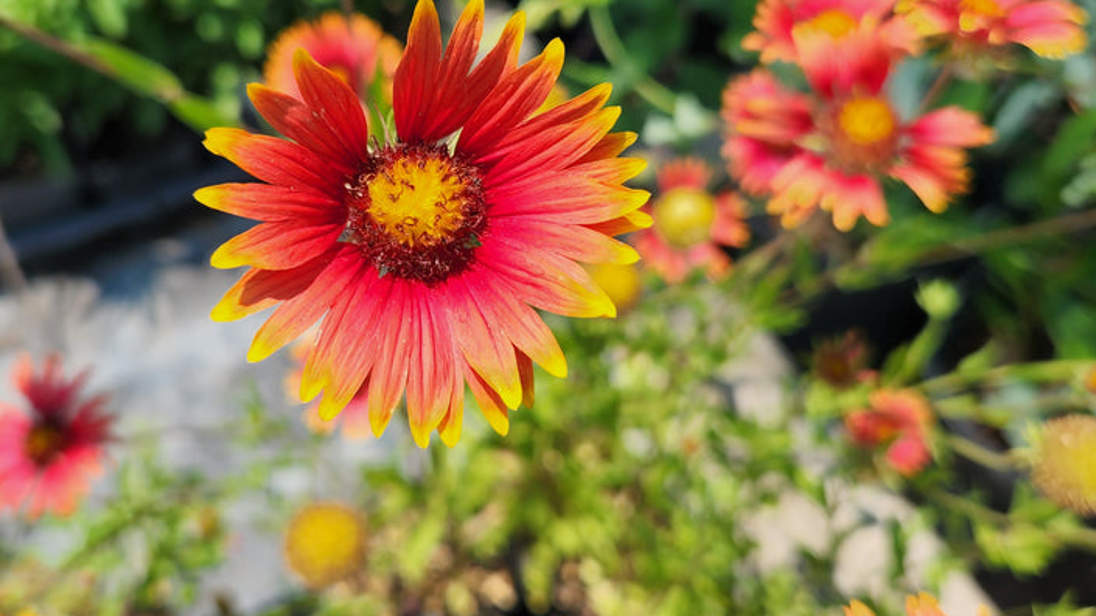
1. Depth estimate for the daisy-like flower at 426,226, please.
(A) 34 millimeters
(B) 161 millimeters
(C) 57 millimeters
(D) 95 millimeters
B
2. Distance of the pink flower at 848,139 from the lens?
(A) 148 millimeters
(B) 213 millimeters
B
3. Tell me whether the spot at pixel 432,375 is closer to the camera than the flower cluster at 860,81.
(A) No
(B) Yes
B
